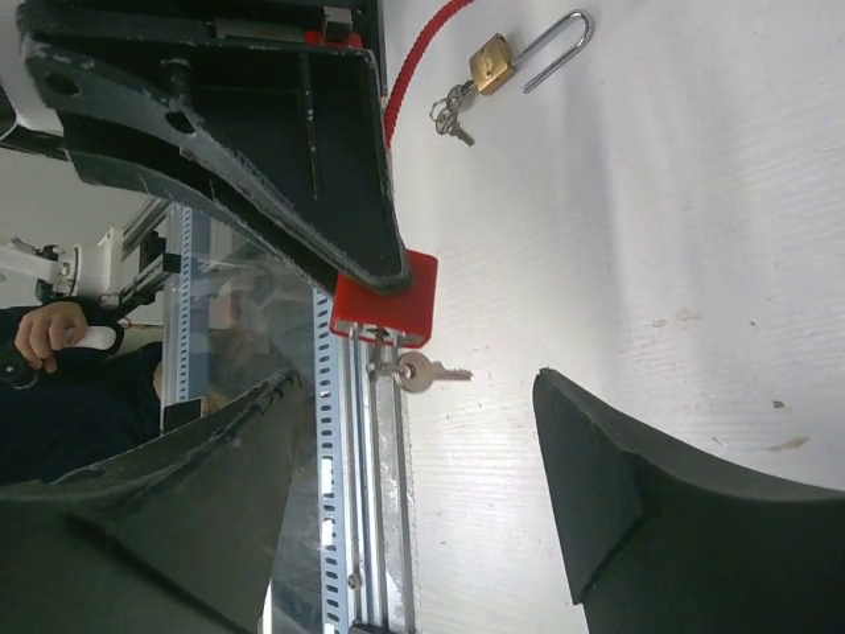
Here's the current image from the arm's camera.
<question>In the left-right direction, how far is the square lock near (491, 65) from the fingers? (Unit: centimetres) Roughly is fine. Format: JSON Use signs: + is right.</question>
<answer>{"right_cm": 4}</answer>
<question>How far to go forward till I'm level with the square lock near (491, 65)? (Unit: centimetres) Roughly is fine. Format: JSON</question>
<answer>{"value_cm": 26}</answer>
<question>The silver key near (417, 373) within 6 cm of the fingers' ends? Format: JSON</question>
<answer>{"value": true}</answer>
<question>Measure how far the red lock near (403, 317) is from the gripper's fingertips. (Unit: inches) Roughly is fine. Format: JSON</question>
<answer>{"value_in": 1}</answer>
